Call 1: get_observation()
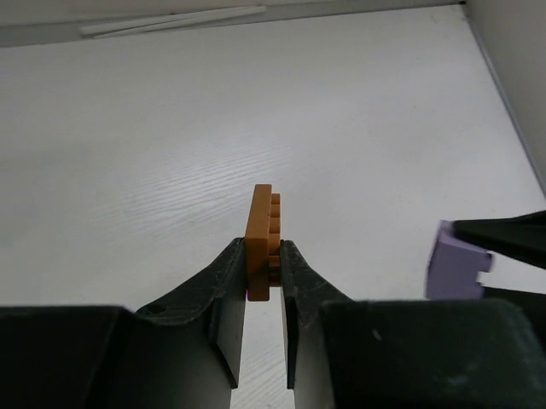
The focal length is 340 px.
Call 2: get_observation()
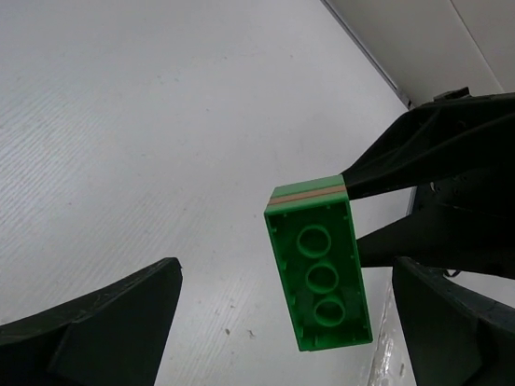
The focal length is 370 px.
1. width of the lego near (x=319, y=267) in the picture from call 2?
From the image, the width of the lego near (x=319, y=267) in the picture from call 2 is estimated at 3.0 cm.
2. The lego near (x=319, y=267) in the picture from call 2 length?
Judging from the image, the lego near (x=319, y=267) in the picture from call 2 is about 6.9 cm long.
